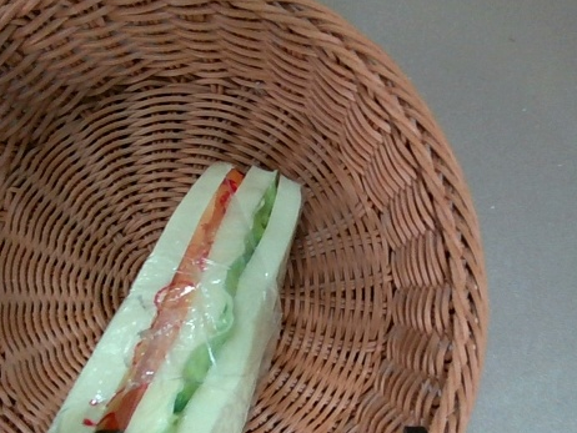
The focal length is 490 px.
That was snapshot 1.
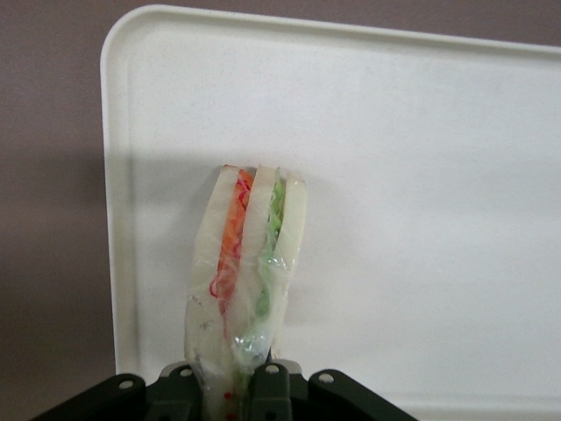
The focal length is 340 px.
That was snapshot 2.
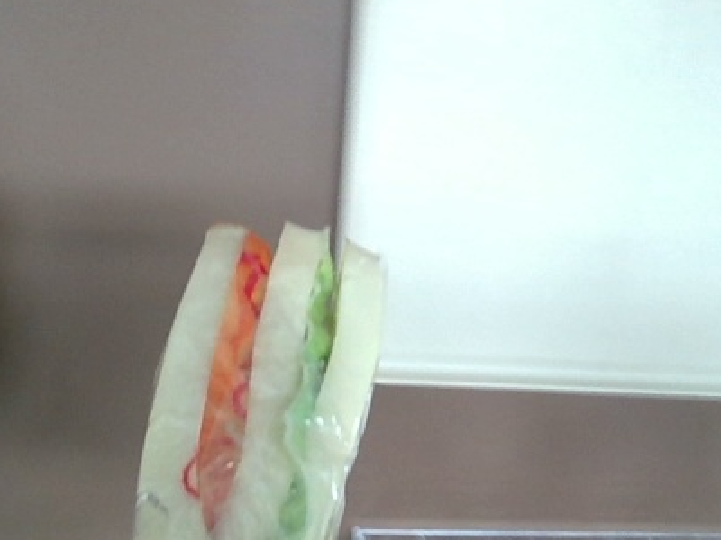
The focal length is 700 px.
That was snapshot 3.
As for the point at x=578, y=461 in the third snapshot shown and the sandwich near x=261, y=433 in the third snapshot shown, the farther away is the point at x=578, y=461 in the third snapshot shown.
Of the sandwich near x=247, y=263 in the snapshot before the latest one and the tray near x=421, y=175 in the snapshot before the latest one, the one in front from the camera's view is the sandwich.
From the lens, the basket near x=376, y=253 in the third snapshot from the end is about 0.233 m away.
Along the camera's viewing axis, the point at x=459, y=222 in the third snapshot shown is 0.456 m out.
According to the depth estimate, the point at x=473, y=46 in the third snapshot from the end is 0.243 m from the camera.
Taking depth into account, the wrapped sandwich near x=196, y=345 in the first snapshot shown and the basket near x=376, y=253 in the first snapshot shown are 0.107 m apart.
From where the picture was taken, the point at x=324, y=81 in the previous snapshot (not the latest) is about 0.206 m away.
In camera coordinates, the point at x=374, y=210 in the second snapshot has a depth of 0.228 m.
